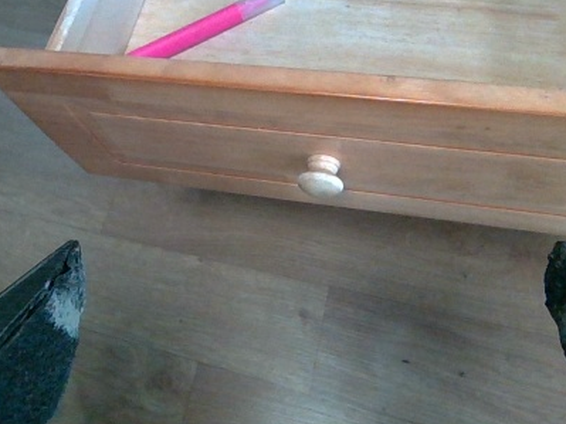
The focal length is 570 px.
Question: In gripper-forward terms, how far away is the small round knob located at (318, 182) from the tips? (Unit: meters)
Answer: 0.170

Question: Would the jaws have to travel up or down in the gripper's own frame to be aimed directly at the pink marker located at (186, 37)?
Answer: down

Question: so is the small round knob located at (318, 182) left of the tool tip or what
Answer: Nope.

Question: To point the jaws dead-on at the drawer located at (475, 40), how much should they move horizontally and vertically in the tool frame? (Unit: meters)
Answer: right by 0.136 and down by 0.067

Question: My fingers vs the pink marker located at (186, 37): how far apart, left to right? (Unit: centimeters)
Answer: left by 6.0

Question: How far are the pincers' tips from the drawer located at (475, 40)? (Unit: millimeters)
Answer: 318

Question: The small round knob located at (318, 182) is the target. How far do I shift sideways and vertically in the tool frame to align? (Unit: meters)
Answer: right by 0.024 and down by 0.105

